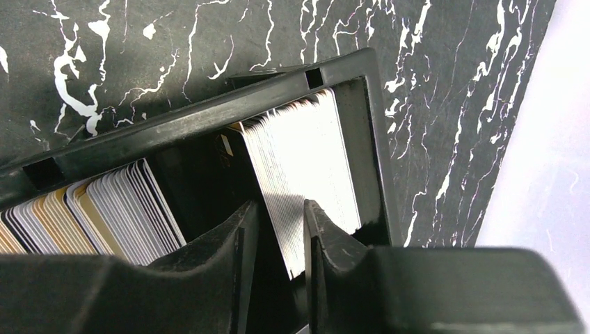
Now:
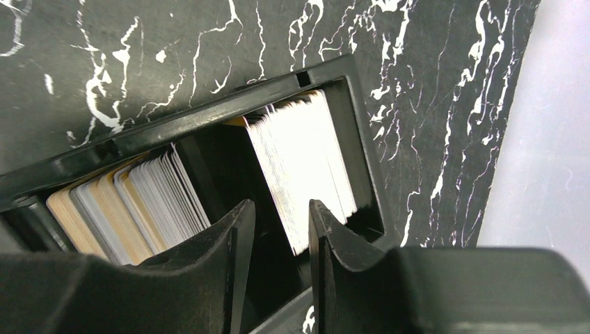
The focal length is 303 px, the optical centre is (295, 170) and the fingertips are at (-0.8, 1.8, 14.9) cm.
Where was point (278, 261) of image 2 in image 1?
[275, 286]
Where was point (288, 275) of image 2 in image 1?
[284, 302]
